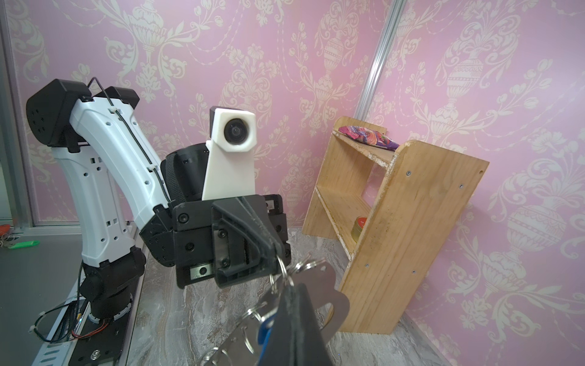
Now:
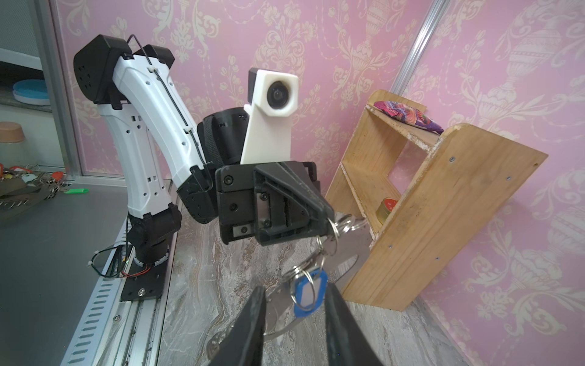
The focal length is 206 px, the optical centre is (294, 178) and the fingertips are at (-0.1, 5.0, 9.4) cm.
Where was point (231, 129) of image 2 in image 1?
[195, 165]
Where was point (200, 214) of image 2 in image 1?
[165, 256]
